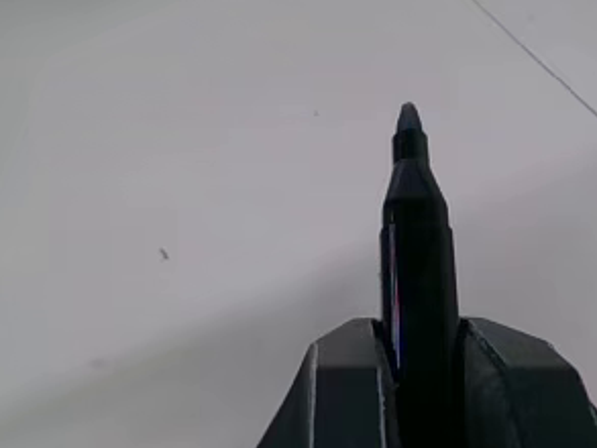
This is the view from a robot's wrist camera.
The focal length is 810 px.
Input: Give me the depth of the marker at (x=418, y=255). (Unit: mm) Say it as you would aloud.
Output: Ninety-six millimetres.
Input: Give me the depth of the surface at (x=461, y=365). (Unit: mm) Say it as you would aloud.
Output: Eighty-seven millimetres.
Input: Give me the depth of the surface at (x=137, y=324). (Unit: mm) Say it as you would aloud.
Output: Two hundred six millimetres.
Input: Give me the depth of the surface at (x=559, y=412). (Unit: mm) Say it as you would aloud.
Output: Sixty-eight millimetres.
